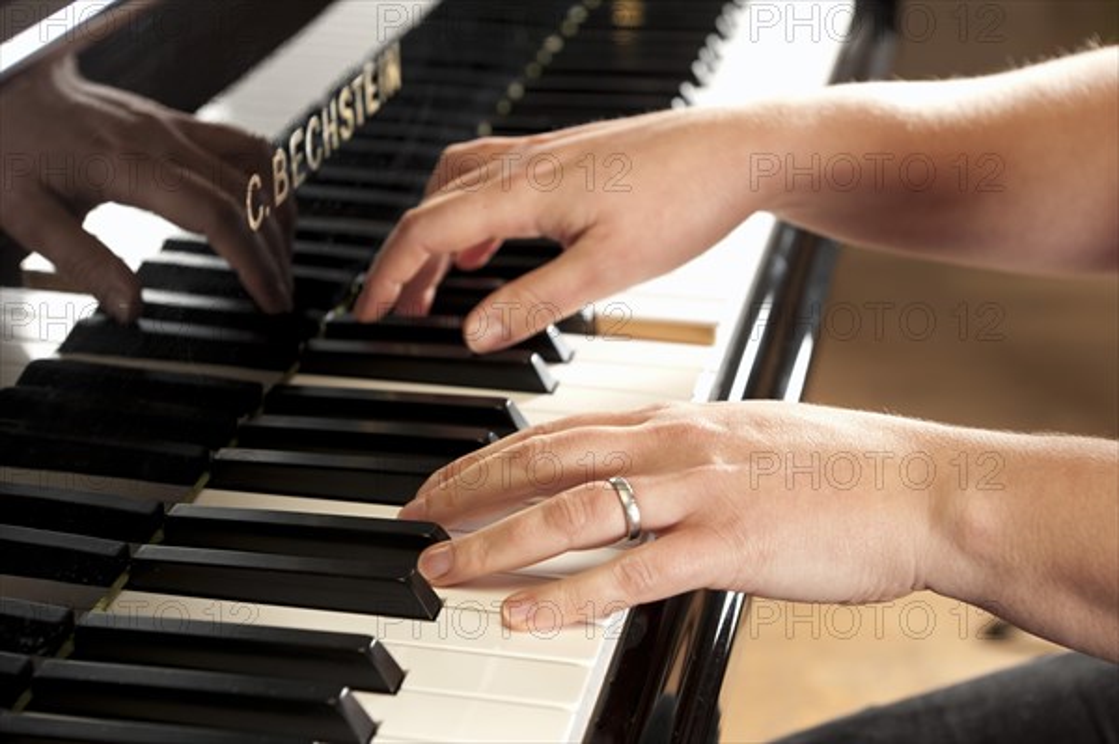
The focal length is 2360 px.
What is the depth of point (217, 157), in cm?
72.8
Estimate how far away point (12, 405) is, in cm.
64.6
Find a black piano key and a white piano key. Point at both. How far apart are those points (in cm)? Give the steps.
Black piano key: at (239, 651), depth: about 63.6 cm
White piano key: at (385, 629), depth: about 65.6 cm
Difference across the image: about 3.8 cm
Depth difference = 65.6 - 63.6 = 2.0 cm
Straight-line distance = sqrt(difference across the image^2 + depth difference^2) = sqrt(3.8^2 + 2.0^2) = 4.3 cm
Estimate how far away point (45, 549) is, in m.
0.647
